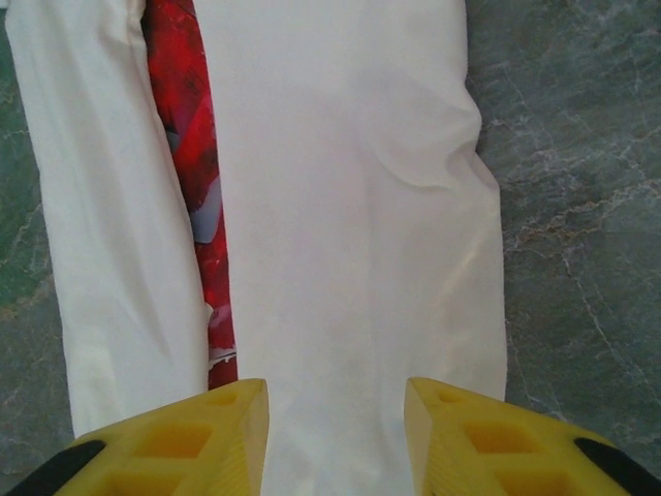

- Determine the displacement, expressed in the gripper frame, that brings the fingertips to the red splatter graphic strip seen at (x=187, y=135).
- Left by 6.3 cm, up by 3.9 cm, forward by 10.4 cm.
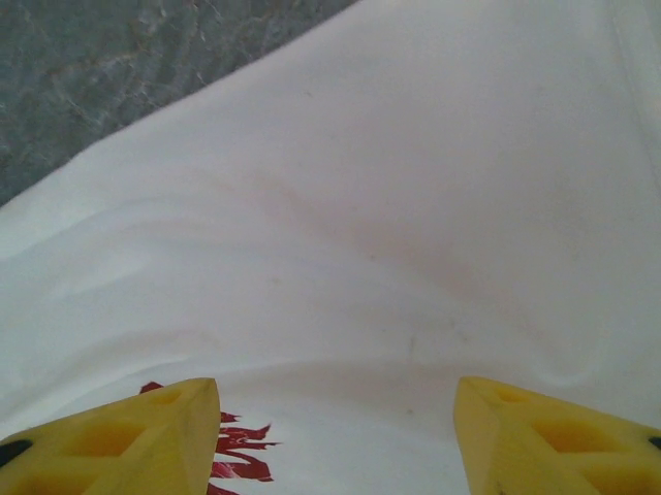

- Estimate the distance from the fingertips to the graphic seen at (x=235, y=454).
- ~11.1 cm.
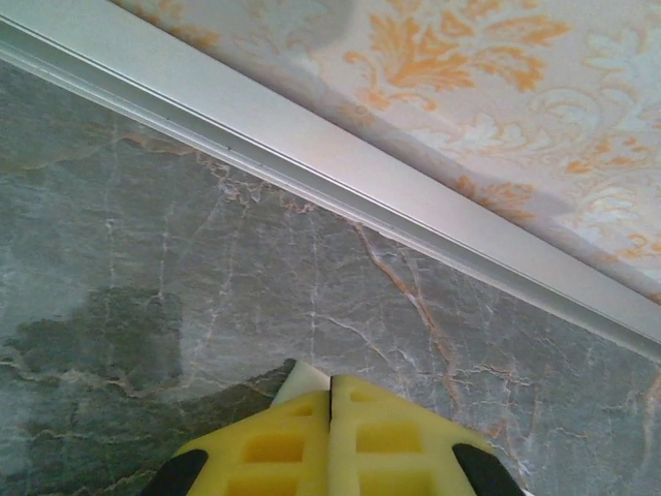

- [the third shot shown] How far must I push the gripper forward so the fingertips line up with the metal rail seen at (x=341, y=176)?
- ~6.4 cm.
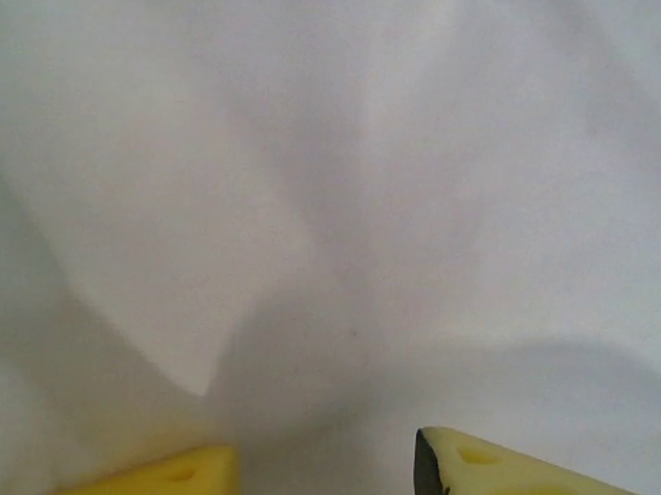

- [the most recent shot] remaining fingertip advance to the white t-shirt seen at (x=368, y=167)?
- ~5.8 cm.
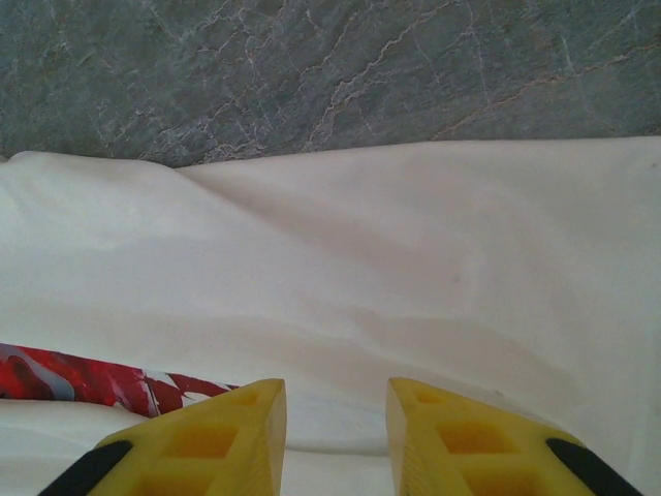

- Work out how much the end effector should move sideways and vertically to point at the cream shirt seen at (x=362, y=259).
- Right by 1.0 cm, up by 0.2 cm.
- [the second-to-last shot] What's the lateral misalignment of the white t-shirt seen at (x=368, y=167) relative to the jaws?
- Right by 1.0 cm.
